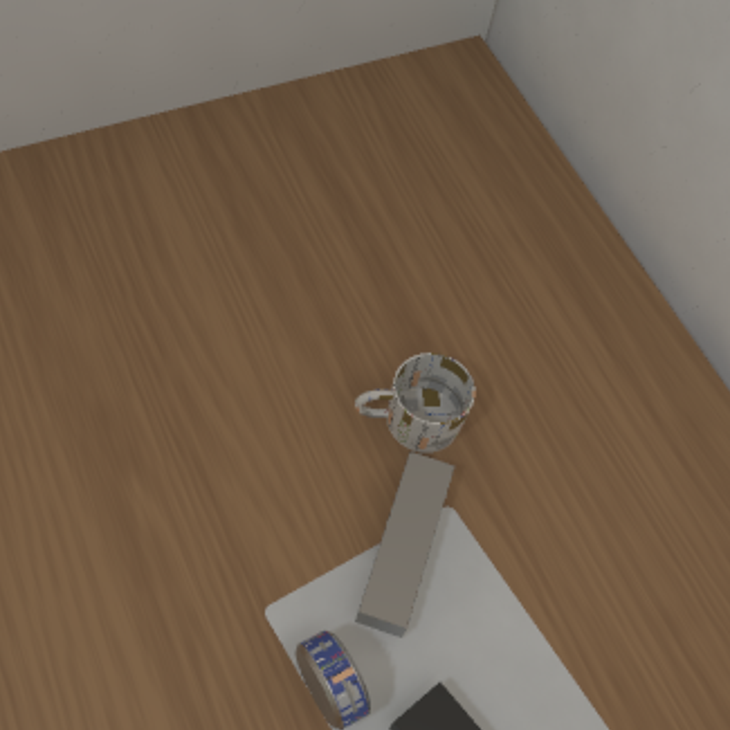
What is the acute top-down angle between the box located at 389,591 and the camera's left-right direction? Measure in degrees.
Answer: 73
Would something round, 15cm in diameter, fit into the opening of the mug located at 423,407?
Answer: no
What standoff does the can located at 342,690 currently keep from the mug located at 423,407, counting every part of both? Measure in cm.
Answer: 23
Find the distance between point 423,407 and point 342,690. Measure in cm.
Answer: 35
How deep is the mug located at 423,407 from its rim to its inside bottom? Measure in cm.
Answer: 7
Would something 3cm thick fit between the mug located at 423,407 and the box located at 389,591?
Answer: no
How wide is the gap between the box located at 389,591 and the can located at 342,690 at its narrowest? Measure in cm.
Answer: 4
